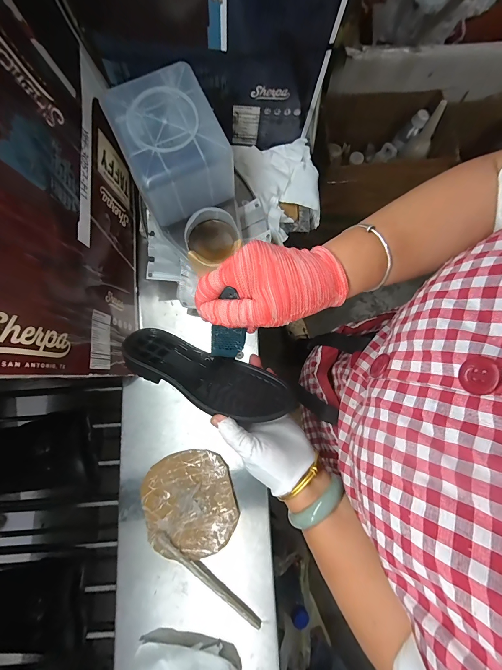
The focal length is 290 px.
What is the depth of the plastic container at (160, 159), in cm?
45.9
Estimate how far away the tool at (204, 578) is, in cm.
44.7
